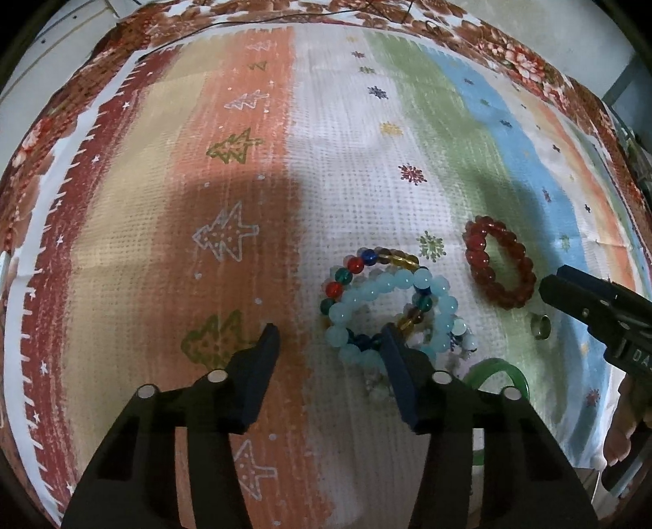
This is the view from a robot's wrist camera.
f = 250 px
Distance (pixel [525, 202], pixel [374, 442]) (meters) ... 0.25
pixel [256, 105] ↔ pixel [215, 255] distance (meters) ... 0.14
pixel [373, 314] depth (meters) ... 0.14
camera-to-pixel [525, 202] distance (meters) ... 0.19
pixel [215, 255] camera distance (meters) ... 0.13
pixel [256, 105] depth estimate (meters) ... 0.18
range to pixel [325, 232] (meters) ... 0.15
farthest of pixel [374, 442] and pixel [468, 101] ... pixel [468, 101]
